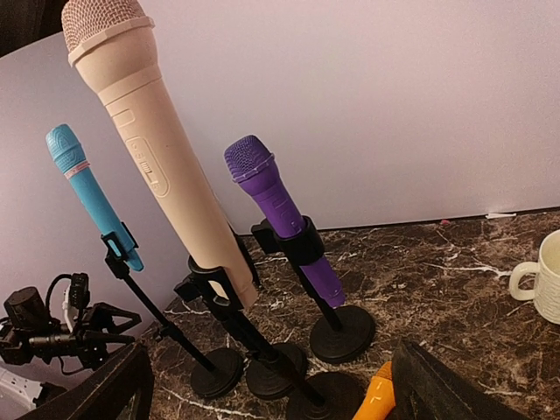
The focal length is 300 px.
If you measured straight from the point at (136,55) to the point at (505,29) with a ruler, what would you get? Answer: about 50.2 centimeters
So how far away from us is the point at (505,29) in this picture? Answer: about 30.2 centimeters
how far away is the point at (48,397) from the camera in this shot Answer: about 40.9 centimeters
